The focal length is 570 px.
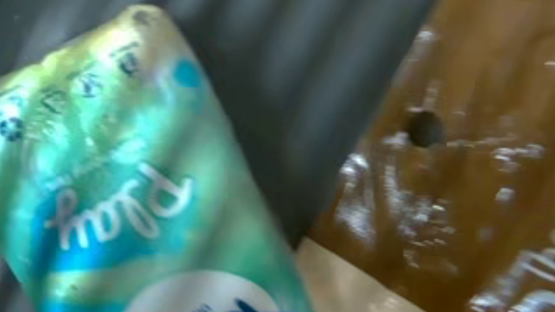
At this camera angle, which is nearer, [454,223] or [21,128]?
[21,128]

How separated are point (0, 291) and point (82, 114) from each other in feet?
0.201

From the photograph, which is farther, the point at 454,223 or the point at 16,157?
the point at 454,223

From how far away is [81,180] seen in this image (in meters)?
0.104

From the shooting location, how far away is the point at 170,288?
109 mm

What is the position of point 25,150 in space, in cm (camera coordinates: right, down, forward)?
(-4.8, -0.1, 10.1)

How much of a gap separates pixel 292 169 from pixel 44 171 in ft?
0.195

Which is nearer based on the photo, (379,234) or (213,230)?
(213,230)

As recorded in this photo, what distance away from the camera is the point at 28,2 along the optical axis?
12.2 centimetres

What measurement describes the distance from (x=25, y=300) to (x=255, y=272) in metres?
0.064

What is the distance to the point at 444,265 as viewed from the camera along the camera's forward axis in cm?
12.6

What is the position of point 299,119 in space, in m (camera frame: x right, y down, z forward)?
(0.005, -0.009, 0.138)

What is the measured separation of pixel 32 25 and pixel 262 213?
6.8 centimetres

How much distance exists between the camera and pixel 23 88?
0.330 ft

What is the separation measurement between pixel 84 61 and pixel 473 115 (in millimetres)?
79

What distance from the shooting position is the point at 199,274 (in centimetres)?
10.9

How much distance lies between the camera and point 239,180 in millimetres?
110

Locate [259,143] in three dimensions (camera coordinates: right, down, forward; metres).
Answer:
(-0.005, -0.003, 0.137)

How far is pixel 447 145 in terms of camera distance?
0.416 ft

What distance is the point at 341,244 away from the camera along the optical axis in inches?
5.23
